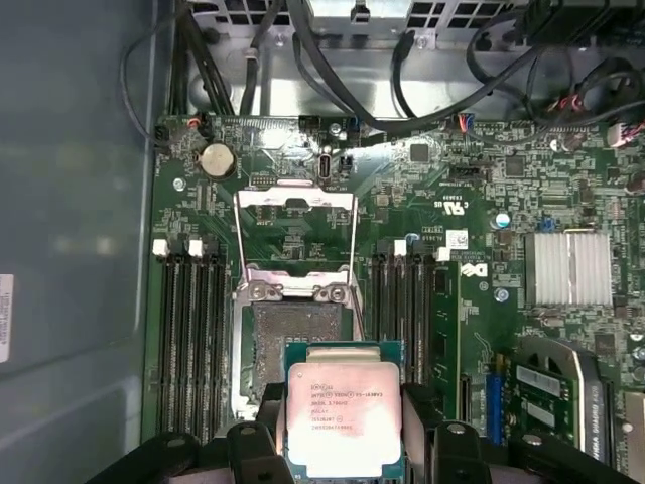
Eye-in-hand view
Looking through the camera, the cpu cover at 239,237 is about 0.23 metres away.
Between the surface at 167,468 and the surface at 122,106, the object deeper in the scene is the surface at 122,106.
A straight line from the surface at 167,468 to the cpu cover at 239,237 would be 0.15 metres long.
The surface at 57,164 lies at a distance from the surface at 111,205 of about 0.04 metres.
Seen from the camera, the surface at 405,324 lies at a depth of 0.23 metres.
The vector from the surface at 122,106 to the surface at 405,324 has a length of 0.20 metres.
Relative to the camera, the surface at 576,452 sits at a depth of 0.10 metres.
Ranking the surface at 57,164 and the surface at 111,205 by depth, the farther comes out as the surface at 111,205.
